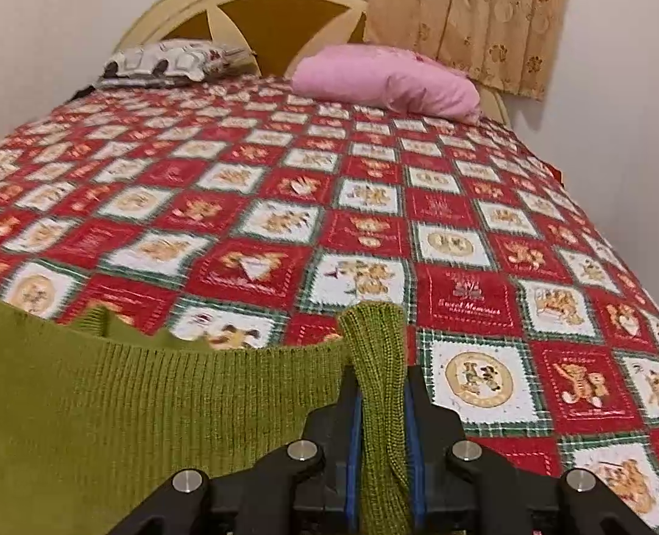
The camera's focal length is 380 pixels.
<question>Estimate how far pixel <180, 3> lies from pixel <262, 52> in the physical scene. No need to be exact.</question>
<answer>19 in</answer>
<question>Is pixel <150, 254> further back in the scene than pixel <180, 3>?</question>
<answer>Nope</answer>
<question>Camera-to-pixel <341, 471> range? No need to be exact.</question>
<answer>3 in</answer>
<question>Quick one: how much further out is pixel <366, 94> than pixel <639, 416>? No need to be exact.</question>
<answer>29 in</answer>
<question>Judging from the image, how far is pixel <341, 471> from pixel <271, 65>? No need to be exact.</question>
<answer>63 in</answer>
